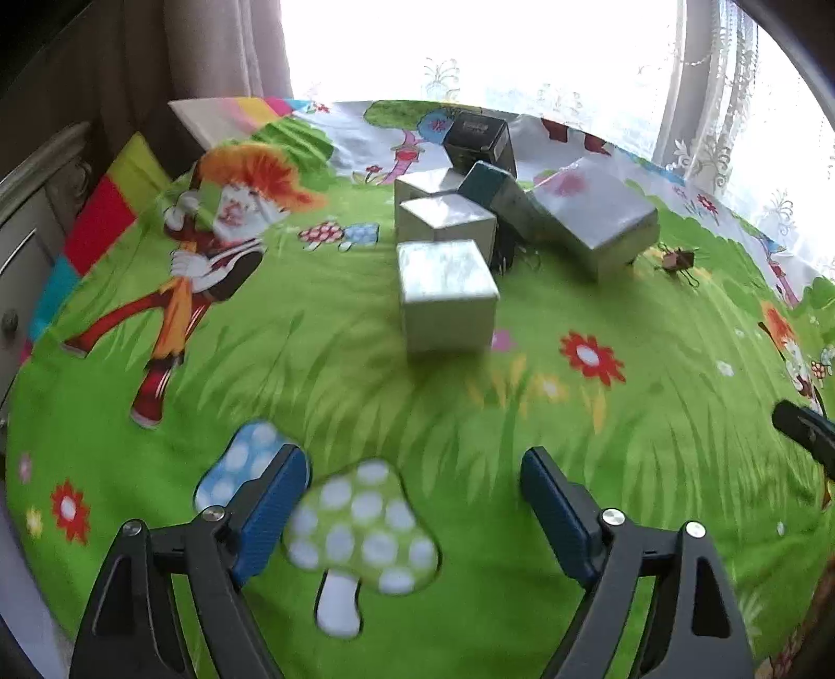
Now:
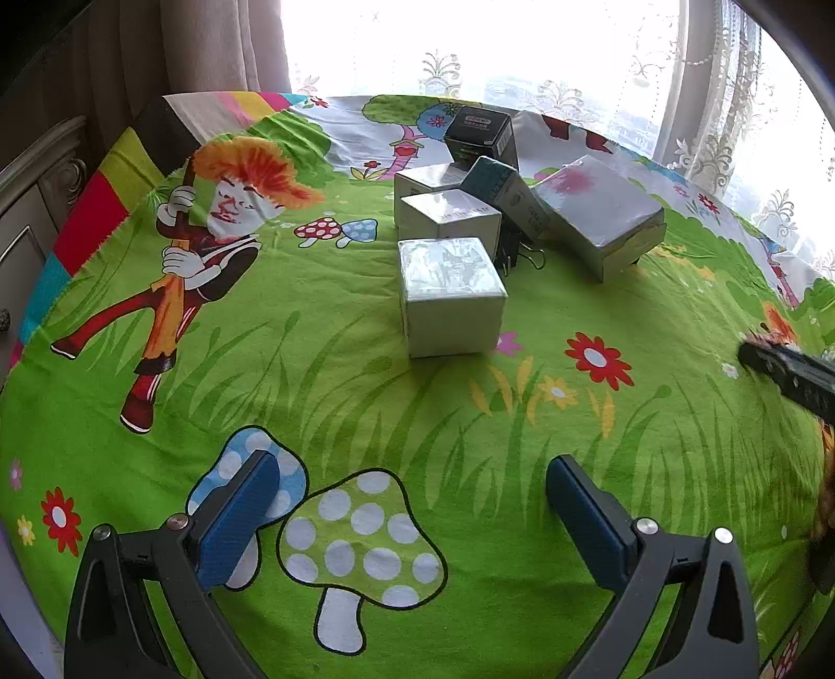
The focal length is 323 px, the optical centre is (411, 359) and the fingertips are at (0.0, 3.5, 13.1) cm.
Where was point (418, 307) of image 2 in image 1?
[415, 308]
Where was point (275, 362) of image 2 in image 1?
[280, 359]
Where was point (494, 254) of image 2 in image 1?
[490, 256]
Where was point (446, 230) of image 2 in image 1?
[443, 234]
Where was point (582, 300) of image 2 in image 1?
[576, 300]
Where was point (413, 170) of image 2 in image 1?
[413, 174]
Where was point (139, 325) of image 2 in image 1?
[148, 325]
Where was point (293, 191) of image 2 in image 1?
[297, 195]
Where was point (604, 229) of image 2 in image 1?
[597, 231]
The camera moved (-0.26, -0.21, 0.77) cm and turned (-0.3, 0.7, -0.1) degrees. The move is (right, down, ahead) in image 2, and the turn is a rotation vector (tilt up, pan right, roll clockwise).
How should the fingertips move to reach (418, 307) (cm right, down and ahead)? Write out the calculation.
In image 1: (415, 308)
Lens distortion: small
Without the rotation = (415, 308) rotated by (0.3, -0.7, 0.1) degrees = (411, 306)
Disparity in x = 411 - 418 = -7 px, too small to triangulate
Depth ~ 12.3 cm
Right of the camera = (x - centre x) * depth / focal length = (418 - 411) * 12.3 / 323 = 0.3 cm
Down from the camera = (y - centre y) * depth / focal length = (307 - 359) * 12.3 / 323 = -2.0 cm
Offset = (right, down, depth) - fingertips = (0.3, -2.0, 12.3) - (0.0, 3.5, 13.1) = (0.3, -5.5, -0.8) cm
Between the fingers? no
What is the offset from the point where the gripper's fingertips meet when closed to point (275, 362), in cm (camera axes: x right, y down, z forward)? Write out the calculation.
In image 1: (280, 359)
Lens distortion: small
Without the rotation = (280, 359) rotated by (0.3, -0.7, 0.1) degrees = (275, 357)
Disparity in y = 357 - 362 = -5 px, too small to triangulate
Depth ~ 14.5 cm
Right of the camera ~ -6.5 cm
Down from the camera ~ 0.2 cm
Offset = (right, down, depth) - fingertips = (-6.5, 0.2, 14.5) - (0.0, 3.5, 13.1) = (-6.5, -3.3, 1.4) cm
Between the fingers? no
